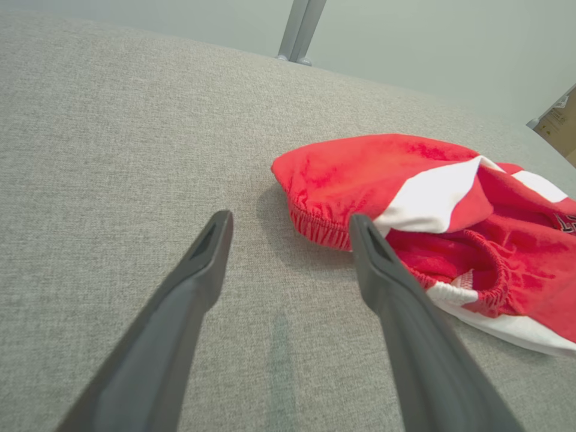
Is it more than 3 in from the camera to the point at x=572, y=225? yes
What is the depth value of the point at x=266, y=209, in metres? 0.183 m
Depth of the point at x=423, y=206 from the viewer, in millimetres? 144 mm
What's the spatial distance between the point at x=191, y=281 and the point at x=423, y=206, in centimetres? 11.6 cm
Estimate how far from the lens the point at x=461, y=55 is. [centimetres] 71.3 cm
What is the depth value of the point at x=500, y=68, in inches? 30.1 in
